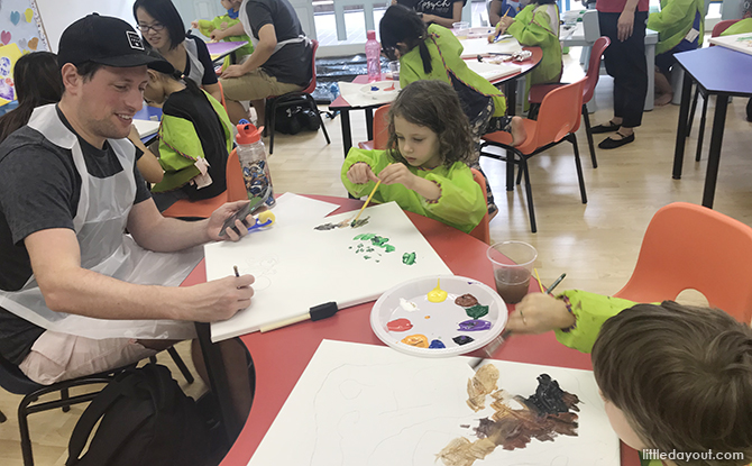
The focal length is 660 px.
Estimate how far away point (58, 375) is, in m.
1.336
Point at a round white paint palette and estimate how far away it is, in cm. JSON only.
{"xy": [437, 316], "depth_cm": 109.8}
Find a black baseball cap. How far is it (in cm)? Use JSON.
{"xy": [106, 45], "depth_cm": 124.5}
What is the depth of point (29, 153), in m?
1.238
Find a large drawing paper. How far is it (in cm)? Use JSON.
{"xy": [319, 265], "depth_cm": 124.5}
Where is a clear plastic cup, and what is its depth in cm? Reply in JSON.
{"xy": [512, 268], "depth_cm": 110.1}
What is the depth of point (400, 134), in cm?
160.1
